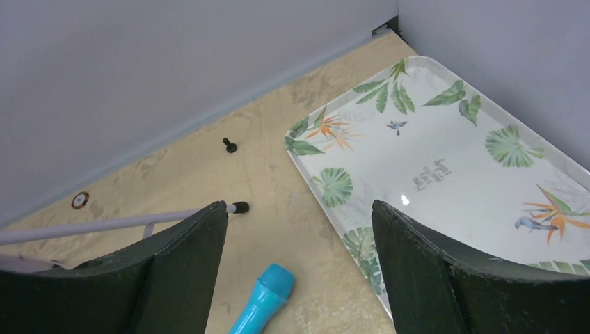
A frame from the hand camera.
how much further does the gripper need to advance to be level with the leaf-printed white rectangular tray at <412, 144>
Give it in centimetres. 27.4cm
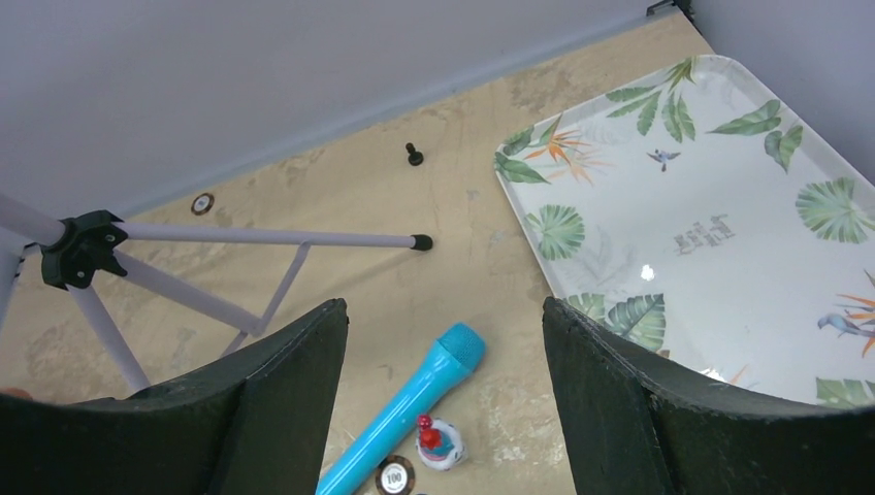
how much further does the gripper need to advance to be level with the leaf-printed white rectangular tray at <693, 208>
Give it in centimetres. 26.9cm
